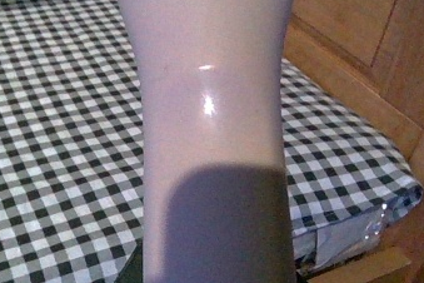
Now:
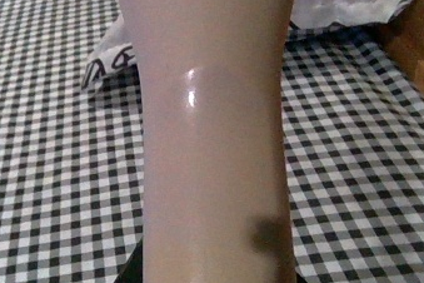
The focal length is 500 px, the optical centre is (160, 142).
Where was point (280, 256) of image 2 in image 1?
on the gripper
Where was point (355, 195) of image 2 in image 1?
hidden
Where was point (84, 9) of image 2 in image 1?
out of view
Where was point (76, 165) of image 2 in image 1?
out of view
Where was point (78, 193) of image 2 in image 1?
out of view
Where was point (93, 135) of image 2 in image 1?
out of view
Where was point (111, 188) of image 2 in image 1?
out of view
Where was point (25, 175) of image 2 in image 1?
out of view
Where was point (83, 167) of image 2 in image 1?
out of view
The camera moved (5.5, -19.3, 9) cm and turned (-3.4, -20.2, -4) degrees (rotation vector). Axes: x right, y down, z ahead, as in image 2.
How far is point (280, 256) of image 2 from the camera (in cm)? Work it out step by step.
Same point in image 1: it moves with the camera, so can't triangulate
Depth by eye ≈ 7.1 cm
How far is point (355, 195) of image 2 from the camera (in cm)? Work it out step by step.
Same point in image 1: hidden, so can't triangulate
Depth by eye ≈ 47.8 cm
